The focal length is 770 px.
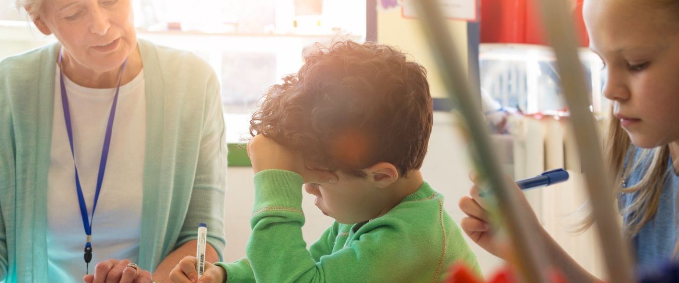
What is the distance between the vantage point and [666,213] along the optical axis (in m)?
1.04

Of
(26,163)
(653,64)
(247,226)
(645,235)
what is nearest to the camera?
(653,64)

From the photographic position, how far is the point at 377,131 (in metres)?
1.12

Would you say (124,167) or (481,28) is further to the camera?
(481,28)

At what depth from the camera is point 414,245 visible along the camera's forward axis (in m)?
1.04

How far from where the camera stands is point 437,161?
3106 millimetres

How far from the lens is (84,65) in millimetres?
1660

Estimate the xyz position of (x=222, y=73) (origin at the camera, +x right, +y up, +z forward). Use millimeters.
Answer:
(-482, 283, 3228)

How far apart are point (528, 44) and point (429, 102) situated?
225cm

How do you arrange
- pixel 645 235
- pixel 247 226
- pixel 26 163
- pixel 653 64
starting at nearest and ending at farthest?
pixel 653 64
pixel 645 235
pixel 26 163
pixel 247 226

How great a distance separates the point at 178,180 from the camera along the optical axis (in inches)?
66.0

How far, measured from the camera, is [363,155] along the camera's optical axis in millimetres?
1112

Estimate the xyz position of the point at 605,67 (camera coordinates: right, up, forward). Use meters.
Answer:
(0.28, 0.08, 0.81)

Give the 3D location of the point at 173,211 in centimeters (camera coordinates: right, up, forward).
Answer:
(-35, -15, 167)

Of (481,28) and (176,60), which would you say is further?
(481,28)

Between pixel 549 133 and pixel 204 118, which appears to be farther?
pixel 549 133

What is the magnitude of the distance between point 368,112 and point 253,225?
23 cm

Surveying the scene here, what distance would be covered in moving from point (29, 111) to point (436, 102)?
169 centimetres

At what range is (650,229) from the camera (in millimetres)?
1062

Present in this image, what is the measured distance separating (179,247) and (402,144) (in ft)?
2.32

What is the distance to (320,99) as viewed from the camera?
3.69 ft

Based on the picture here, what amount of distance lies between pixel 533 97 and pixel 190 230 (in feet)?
7.05

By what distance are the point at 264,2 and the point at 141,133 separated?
1.65m
